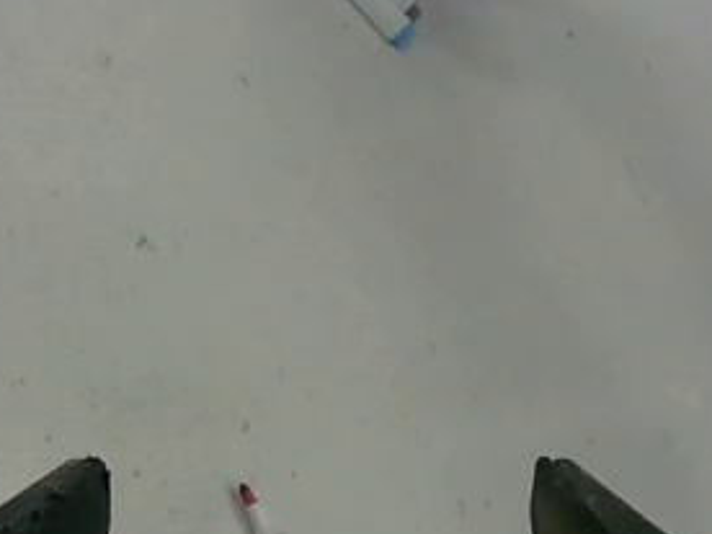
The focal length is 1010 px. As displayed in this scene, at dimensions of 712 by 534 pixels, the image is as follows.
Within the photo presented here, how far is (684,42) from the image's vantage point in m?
0.666

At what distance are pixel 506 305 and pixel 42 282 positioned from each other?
0.706 ft

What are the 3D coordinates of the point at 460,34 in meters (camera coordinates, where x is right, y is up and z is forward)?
(0.052, 0.114, 0.499)

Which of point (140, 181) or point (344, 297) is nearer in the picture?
point (140, 181)

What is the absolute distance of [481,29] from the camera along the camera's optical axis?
51.0 cm

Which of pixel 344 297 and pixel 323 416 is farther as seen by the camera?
pixel 344 297

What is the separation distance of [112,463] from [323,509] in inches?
3.14

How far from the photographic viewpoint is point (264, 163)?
38.3 cm

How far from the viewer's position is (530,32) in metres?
0.541

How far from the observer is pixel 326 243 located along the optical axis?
39.0 centimetres

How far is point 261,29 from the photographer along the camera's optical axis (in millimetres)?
408

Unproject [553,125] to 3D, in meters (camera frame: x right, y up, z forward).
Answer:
(0.103, 0.074, 0.524)

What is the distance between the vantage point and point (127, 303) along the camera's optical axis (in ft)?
1.062

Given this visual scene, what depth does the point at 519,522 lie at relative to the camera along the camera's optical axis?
40.4 centimetres

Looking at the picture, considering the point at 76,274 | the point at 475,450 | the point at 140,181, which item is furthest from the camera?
the point at 475,450

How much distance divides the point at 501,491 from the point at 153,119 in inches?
7.82

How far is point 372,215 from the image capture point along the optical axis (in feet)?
1.352

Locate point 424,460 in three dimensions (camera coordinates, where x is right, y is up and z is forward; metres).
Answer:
(0.026, -0.074, 0.383)

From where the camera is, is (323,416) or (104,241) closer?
(104,241)

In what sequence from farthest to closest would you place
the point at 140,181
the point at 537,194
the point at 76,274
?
the point at 537,194 > the point at 140,181 > the point at 76,274

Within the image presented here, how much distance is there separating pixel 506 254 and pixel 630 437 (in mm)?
108

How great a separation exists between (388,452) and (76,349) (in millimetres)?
125
